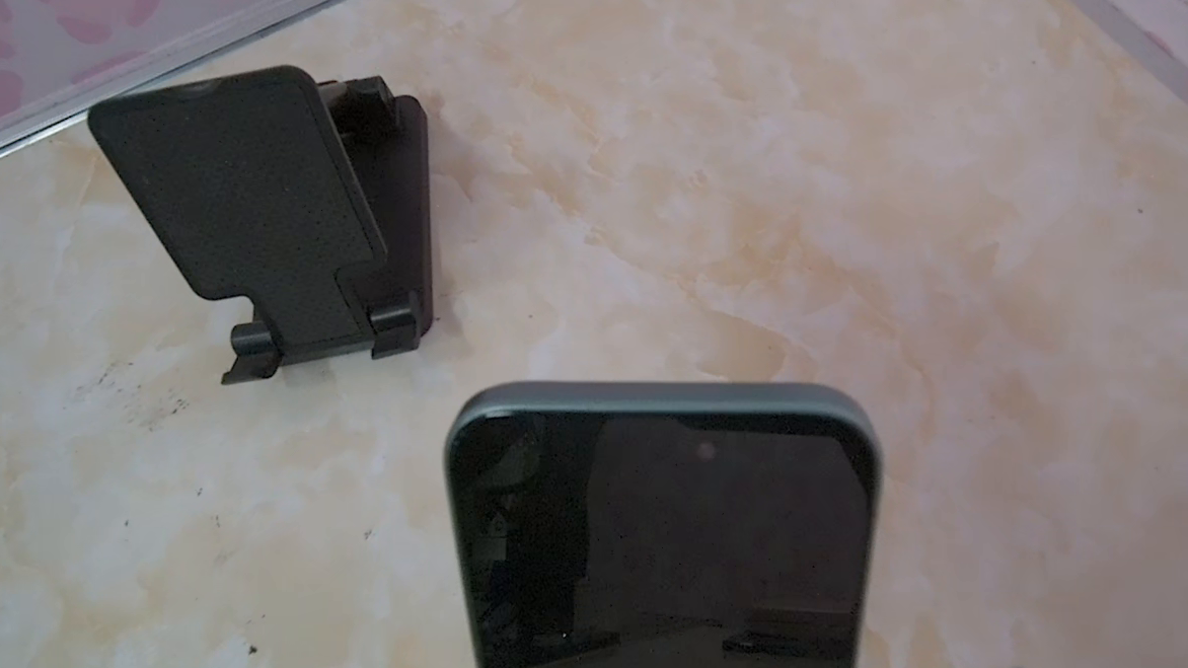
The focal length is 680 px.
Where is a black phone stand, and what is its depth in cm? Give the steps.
Pixel: (273, 169)
Opposite edges: (248, 73), (301, 360)
Size in pixels = sqrt((301 - 248)^2 + (360 - 73)^2) = 292 px
Actual size ≈ 10.2 cm
Distance from the camera = focal length * actual size / size in pixels = 680 * 10.2 / 292 = 23.8 cm
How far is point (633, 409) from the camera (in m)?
0.11
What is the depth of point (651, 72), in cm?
32.1
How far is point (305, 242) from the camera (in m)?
0.23
